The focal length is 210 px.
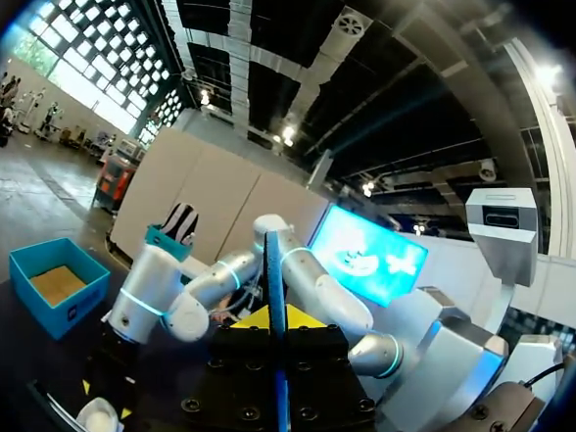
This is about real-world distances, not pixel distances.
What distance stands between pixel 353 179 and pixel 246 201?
6208 mm

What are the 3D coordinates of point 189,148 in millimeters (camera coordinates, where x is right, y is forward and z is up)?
(-1195, 2243, 843)

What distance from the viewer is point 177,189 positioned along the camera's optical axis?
2.186 metres

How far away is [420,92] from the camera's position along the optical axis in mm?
3237

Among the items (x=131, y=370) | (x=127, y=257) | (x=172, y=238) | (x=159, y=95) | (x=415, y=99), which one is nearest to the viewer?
(x=131, y=370)

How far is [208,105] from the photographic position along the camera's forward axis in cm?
716.2

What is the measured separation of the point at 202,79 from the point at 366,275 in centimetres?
784.8

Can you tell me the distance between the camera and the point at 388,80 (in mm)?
3557

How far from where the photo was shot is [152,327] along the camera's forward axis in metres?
0.282

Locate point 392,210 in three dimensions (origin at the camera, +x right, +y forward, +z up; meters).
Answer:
(3.965, 7.182, 0.259)

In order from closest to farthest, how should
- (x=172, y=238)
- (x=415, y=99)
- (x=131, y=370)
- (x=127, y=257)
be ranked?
(x=131, y=370) → (x=172, y=238) → (x=127, y=257) → (x=415, y=99)

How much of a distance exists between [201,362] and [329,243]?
1.524 meters

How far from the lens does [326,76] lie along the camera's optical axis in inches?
156.78

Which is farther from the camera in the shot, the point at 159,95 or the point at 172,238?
the point at 159,95

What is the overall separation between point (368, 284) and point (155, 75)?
8.480 meters

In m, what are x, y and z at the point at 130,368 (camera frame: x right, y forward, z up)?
(-0.482, 0.361, -0.465)

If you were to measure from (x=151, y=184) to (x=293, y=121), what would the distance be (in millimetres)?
5425

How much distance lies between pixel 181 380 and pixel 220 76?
24.597 ft

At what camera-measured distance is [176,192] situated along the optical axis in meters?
2.182

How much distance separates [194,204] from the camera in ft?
7.134

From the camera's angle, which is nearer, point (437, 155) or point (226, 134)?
point (437, 155)

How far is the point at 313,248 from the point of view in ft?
6.407

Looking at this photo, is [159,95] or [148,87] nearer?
[148,87]
